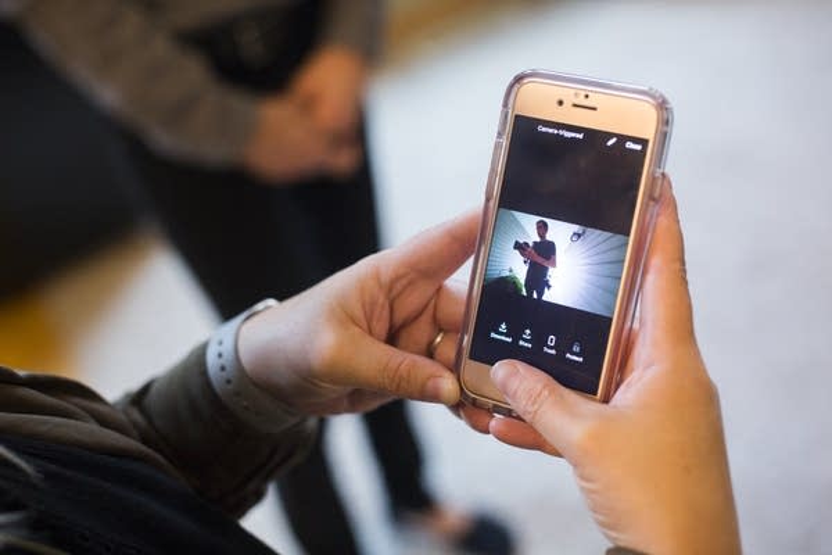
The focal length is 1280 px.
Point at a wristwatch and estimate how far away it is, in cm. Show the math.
Location: (240, 380)
Opposite edges: (222, 325), (266, 432)
Size in pixels = sqrt((266 - 222)^2 + (432 - 325)^2) = 116 px
Actual size: about 4.7 cm
Distance = focal length * actual size / size in pixels = 1280 * 4.7 / 116 = 51.9 cm
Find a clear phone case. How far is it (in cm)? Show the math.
Location: (635, 239)
Opposite edges: (516, 416), (608, 81)
Size in pixels = sqrt((608 - 516)^2 + (416 - 81)^2) = 347 px
Actual size: about 13.4 cm
Distance = focal length * actual size / size in pixels = 1280 * 13.4 / 347 = 49.4 cm
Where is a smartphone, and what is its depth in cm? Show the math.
Location: (562, 232)
Opposite edges: (515, 415), (598, 82)
Size in pixels = sqrt((598 - 515)^2 + (415 - 82)^2) = 343 px
Actual size: about 13.6 cm
Distance = focal length * actual size / size in pixels = 1280 * 13.6 / 343 = 50.8 cm
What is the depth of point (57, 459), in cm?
43.3
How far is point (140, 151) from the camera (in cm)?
68.4
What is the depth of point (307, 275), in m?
0.714
